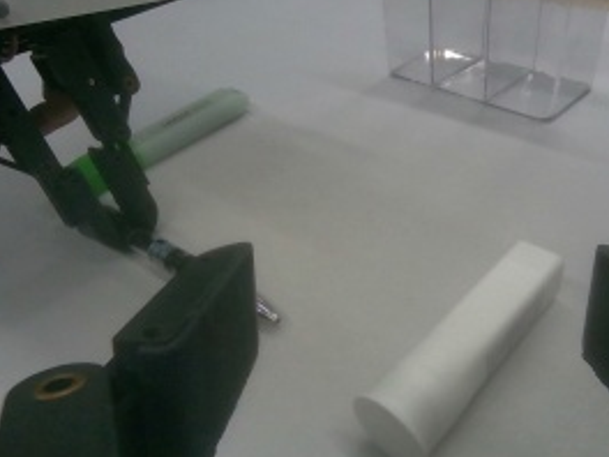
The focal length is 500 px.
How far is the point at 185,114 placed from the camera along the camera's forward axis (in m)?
0.33

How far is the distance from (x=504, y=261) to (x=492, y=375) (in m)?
0.04

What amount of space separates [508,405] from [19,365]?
0.604 feet

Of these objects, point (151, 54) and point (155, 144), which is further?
point (151, 54)

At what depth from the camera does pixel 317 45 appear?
0.42 meters

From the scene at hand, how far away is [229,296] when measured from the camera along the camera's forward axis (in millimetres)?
85

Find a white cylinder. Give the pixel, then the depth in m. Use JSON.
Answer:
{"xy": [464, 347], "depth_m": 0.147}

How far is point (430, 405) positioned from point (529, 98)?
0.688ft

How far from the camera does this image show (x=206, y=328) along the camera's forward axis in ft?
0.25

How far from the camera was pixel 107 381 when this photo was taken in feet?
0.22

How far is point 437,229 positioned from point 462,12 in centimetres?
13.9

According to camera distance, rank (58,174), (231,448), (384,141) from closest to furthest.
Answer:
(231,448) < (58,174) < (384,141)

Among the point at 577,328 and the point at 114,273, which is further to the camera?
the point at 114,273

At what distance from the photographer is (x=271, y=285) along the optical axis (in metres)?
0.22

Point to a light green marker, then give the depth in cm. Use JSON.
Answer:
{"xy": [174, 132], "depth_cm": 31.7}

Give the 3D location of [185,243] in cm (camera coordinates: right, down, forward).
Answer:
(-5.6, 0.7, 25.0)

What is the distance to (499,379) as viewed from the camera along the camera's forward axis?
161mm

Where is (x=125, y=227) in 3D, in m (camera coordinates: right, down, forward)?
(-0.084, 0.000, 0.254)

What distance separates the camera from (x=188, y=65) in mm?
427
